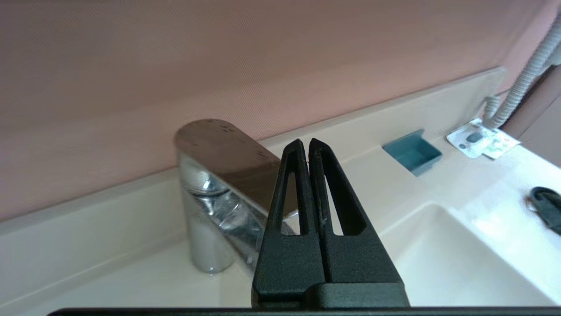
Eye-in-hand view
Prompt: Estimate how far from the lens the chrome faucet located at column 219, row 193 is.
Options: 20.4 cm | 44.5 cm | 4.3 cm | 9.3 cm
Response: 20.4 cm

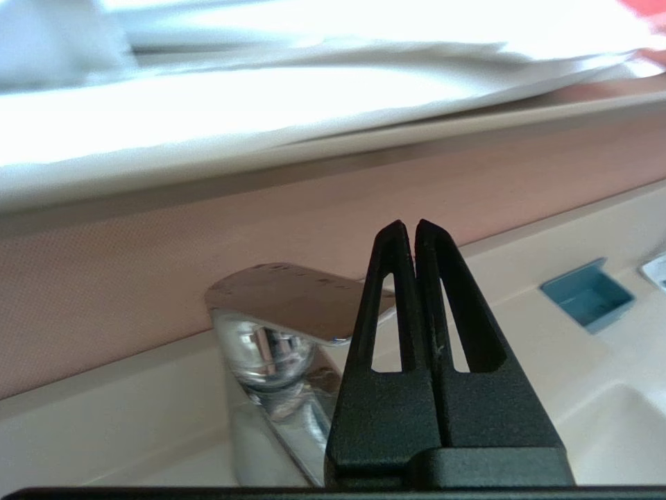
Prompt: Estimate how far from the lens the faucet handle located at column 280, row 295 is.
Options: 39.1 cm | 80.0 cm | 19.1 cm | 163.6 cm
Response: 19.1 cm

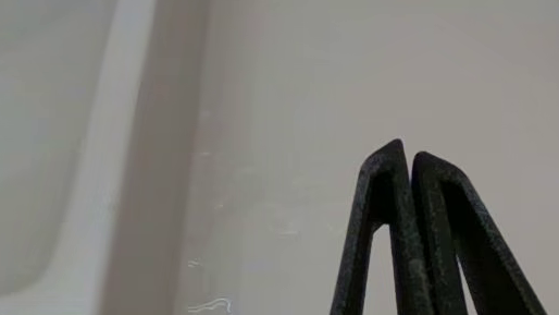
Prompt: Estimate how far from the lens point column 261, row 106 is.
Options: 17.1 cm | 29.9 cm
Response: 29.9 cm

